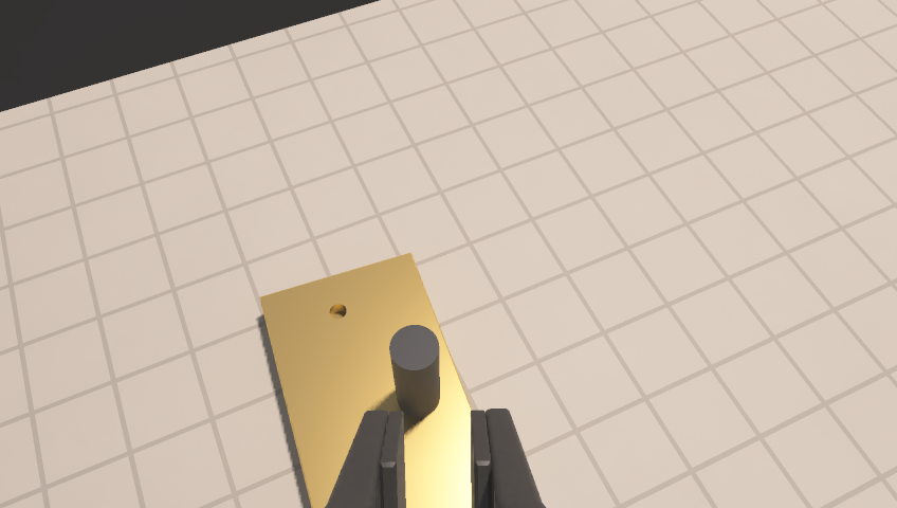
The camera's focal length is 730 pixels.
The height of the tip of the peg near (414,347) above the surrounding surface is 4 centimetres.
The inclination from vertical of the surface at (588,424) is 90°.
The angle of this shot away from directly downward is 32°.
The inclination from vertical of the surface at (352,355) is 90°.
